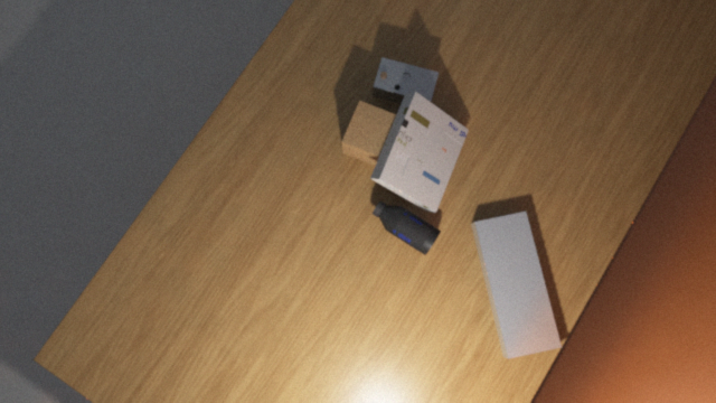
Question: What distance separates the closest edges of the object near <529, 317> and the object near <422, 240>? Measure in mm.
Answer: 65 mm

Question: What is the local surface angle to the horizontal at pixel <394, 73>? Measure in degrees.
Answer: 0 deg

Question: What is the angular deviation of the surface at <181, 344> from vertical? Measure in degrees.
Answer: 90 deg

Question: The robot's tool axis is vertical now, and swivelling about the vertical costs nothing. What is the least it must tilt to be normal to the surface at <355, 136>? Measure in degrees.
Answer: 0 deg

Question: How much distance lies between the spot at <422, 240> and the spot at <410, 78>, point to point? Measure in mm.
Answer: 311 mm

